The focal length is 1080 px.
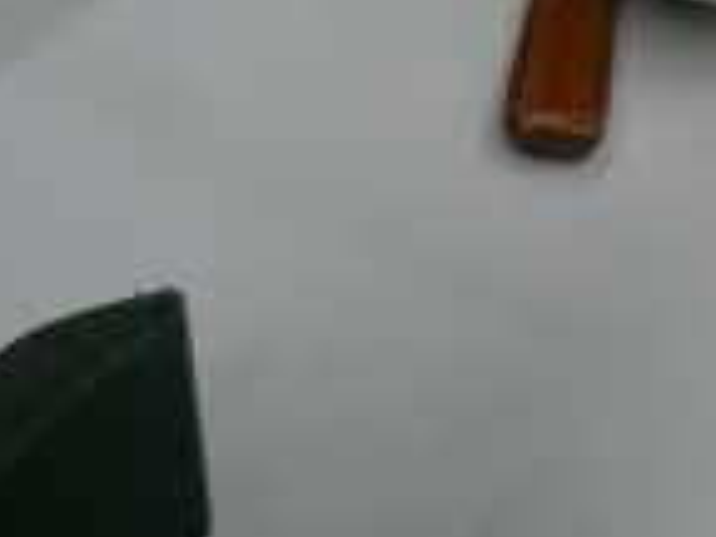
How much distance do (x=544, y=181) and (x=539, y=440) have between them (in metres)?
0.044

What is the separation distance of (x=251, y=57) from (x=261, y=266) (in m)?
0.043

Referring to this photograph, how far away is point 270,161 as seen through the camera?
6.73 inches

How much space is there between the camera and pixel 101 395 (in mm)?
75

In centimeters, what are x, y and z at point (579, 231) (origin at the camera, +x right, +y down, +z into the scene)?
(3.3, -0.5, 15.7)

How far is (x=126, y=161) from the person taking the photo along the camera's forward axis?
0.571ft

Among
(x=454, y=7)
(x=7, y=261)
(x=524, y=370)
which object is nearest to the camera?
(x=524, y=370)

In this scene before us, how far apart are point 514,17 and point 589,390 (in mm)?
76

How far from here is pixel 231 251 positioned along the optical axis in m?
0.161

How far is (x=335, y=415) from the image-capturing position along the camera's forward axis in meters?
0.143

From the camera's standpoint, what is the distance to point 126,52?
0.619ft

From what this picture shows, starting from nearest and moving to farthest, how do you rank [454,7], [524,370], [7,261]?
[524,370]
[7,261]
[454,7]

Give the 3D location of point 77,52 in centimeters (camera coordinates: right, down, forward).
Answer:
(-4.3, -3.5, 19.0)

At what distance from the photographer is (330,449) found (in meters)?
0.140

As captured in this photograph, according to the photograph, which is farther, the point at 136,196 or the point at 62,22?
the point at 62,22

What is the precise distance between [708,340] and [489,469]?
0.117 ft

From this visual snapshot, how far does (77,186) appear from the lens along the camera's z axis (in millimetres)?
172

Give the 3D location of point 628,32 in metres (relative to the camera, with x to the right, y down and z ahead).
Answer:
(0.047, -0.041, 0.183)

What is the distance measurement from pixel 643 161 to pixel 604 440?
0.163 feet

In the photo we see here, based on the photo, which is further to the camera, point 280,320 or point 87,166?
point 87,166

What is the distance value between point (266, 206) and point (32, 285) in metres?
0.032

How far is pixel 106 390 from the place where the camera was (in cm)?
7.5

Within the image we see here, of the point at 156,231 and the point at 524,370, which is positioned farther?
the point at 156,231
